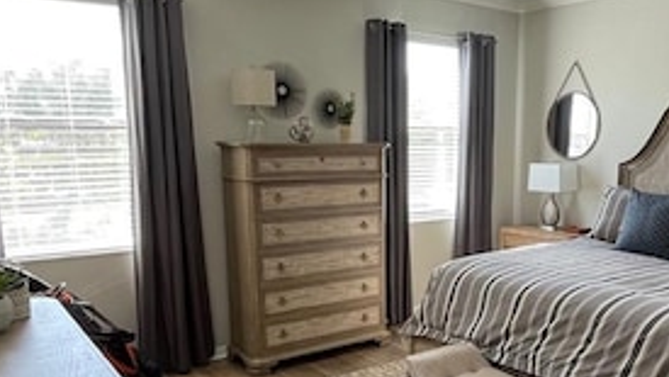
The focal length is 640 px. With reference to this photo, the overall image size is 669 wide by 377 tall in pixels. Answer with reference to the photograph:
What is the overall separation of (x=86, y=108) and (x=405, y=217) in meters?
2.12

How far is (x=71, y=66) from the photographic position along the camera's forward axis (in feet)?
12.7

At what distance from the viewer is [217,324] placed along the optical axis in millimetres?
4240

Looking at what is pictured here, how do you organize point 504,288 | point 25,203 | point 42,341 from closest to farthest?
point 42,341
point 504,288
point 25,203

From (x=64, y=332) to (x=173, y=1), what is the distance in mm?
2435

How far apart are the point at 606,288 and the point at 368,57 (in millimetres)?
2507

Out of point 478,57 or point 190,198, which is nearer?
point 190,198

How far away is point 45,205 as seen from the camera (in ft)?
12.6

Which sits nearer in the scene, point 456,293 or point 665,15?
point 456,293

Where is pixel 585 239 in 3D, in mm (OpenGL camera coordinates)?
(1664, -335, -3989)

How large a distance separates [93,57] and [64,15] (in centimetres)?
23

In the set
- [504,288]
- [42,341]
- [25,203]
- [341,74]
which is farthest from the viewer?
[341,74]

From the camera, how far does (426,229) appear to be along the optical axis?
5039 mm

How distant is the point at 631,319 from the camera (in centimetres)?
234

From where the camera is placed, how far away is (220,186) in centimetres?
420

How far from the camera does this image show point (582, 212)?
15.9 feet

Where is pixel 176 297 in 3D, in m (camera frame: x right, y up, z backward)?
(-0.88, -0.66, -3.96)

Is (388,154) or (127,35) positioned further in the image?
(388,154)

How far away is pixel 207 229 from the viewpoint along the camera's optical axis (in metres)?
4.19

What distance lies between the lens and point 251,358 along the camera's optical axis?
156 inches

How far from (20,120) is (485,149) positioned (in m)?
3.09

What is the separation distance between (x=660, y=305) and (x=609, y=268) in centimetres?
69

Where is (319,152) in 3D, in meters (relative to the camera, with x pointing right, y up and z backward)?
(-0.05, 0.21, -4.03)
